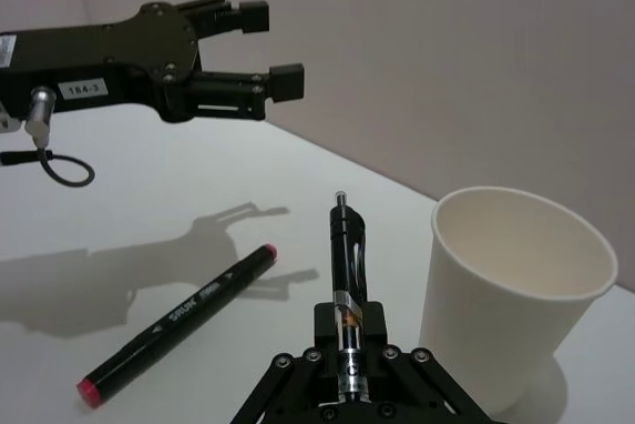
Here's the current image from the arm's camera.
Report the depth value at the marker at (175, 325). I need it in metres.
0.269 m

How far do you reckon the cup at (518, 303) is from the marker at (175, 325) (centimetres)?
19.9 cm

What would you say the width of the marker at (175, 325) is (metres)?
0.020 m

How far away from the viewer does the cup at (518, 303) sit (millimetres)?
184 mm

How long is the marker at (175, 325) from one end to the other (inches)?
6.1 in

